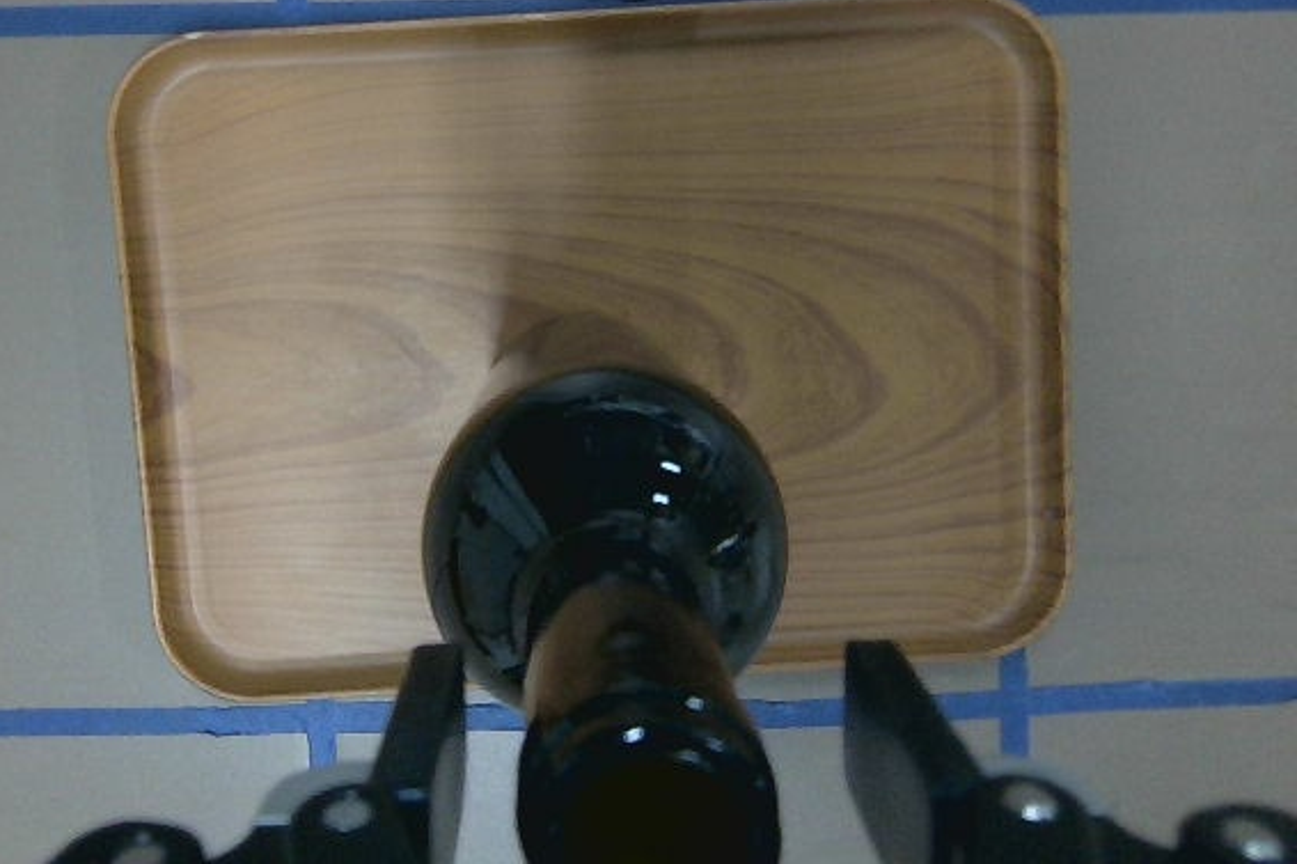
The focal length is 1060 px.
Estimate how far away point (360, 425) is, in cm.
36.0
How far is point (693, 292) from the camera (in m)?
0.356
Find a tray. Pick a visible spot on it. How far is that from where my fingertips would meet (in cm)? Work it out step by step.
Where the fingertips would meet: pixel (652, 699), depth ~ 16.0 cm
Tray: pixel (805, 193), depth ~ 35.3 cm
Ahead = object depth - fingertip depth = 35.3 - 16.0 = 19.3 cm
Right of the fingertips ~ 6.6 cm
Down from the fingertips ~ -9.9 cm
Distance = sqrt(ahead**2 + right**2 + down**2) = sqrt(19.3**2 + 6.6**2 + (-9.9)**2) = 22.7 cm
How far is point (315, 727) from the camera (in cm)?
37.2
